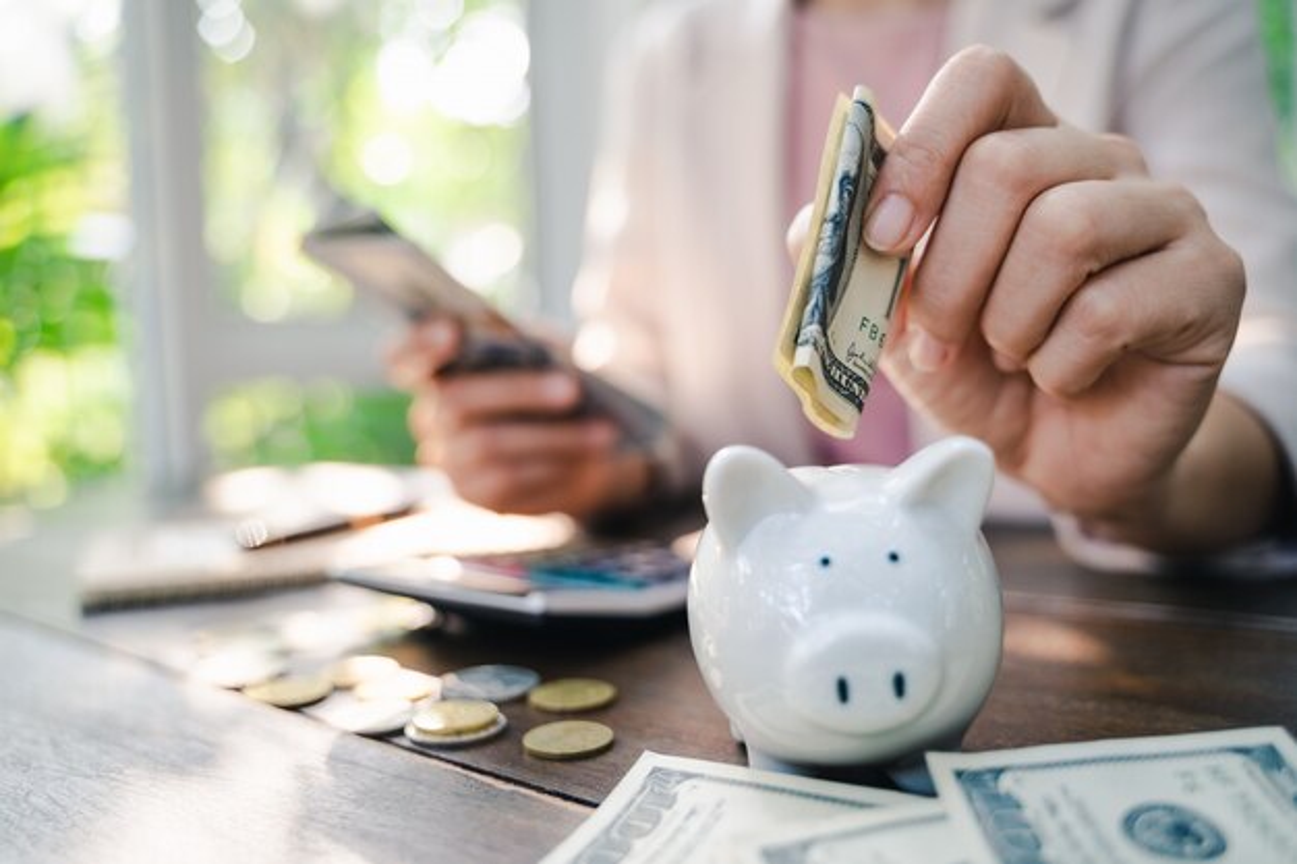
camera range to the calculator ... 41.8 centimeters
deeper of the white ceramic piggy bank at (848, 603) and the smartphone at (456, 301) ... The smartphone
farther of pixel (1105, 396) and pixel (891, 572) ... Pixel (1105, 396)
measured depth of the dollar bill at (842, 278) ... 33.7 centimeters
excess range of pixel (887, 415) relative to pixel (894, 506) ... 40.2 centimeters
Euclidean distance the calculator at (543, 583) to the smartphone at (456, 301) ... 14.3 centimeters
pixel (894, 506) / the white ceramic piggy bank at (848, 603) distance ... 2.3 centimeters
